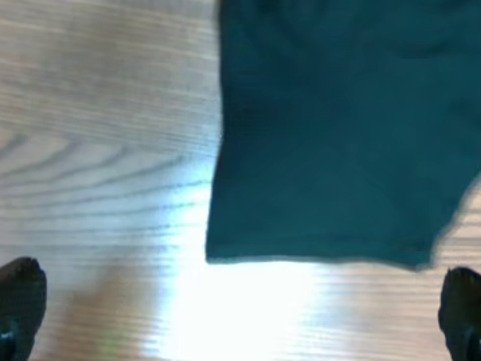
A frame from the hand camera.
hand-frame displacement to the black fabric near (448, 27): 11.3 centimetres to the right, 1.7 centimetres up, 17.2 centimetres forward
